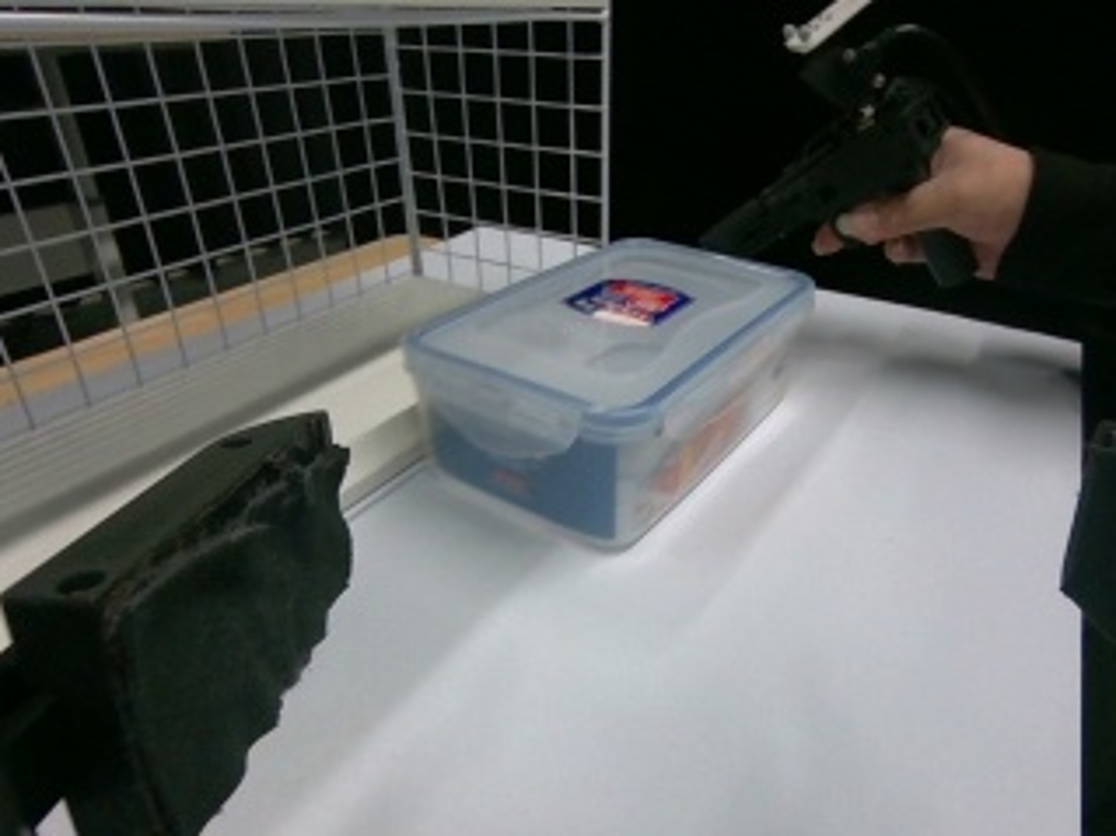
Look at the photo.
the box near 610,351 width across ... 19 cm
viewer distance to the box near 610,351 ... 32 cm
